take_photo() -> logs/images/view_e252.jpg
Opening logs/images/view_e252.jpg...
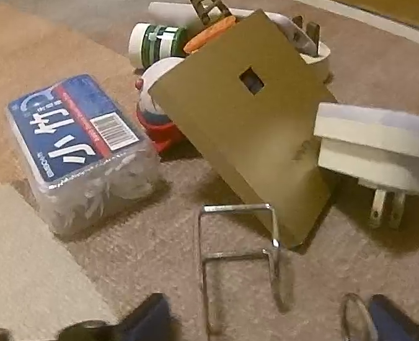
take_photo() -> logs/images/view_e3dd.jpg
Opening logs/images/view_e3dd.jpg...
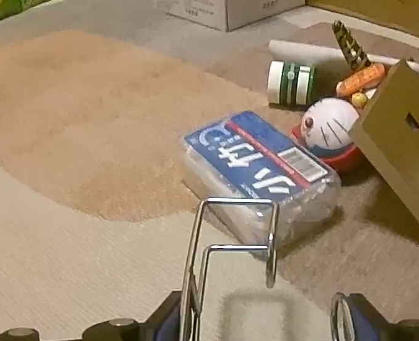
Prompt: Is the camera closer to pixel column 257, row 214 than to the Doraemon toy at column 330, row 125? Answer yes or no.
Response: yes

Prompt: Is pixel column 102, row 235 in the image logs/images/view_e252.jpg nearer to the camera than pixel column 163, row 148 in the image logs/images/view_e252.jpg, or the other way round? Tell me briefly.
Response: Should be pixel column 102, row 235 in the image logs/images/view_e252.jpg.

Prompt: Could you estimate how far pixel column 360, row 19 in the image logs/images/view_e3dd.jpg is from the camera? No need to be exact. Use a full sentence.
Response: The camera is 0.49 meters from pixel column 360, row 19 in the image logs/images/view_e3dd.jpg.

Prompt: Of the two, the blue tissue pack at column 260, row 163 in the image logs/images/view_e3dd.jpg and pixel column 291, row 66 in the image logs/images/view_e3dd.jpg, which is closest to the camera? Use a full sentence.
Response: The blue tissue pack at column 260, row 163 in the image logs/images/view_e3dd.jpg is the nearer one.

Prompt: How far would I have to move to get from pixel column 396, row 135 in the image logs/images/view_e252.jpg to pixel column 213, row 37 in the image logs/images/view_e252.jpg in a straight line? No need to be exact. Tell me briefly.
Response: Just about 0.11 meters.

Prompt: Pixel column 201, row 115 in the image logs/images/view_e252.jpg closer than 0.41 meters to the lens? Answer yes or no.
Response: yes

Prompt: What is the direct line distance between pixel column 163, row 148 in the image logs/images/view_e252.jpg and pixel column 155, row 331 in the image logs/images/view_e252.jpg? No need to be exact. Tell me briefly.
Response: Approximately 0.12 meters.

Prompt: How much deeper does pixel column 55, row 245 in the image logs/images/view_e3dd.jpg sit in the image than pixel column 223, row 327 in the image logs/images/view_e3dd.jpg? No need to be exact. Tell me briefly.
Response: 0.05 meters.

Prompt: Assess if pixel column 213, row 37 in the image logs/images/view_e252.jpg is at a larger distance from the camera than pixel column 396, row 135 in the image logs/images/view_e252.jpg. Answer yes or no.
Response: yes

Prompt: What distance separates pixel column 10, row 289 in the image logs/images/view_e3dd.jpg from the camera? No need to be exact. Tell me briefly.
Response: Around 0.22 meters.

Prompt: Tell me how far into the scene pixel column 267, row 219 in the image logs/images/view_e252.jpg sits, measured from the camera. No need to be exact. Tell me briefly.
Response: Roughly 0.19 meters.

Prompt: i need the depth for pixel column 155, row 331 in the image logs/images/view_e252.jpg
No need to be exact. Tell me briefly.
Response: Its depth is about 0.12 meters.

